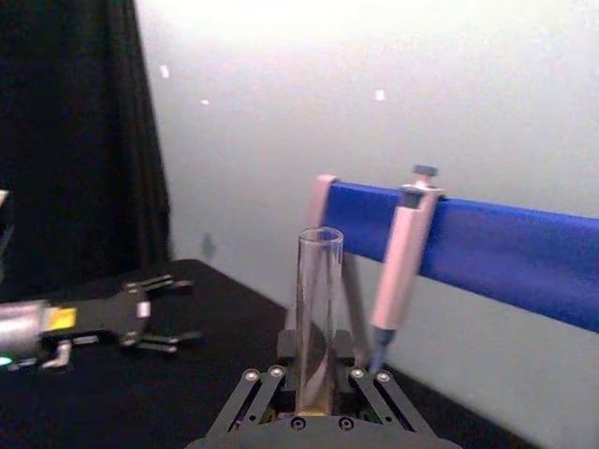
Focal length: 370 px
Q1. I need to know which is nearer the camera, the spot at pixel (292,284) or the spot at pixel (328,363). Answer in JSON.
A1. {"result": "spot at pixel (328,363)"}

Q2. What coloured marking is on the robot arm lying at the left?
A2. A yellow patch

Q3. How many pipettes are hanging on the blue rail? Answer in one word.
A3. One

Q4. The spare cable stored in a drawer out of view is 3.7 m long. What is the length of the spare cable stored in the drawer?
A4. 3.7 m

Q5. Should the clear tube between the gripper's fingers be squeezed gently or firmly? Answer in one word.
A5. Gently

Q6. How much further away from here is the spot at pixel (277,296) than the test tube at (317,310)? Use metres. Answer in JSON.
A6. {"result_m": 0.576}

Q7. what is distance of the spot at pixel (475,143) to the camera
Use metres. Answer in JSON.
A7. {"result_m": 0.380}

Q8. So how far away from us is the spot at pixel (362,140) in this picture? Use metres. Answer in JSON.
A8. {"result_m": 0.488}

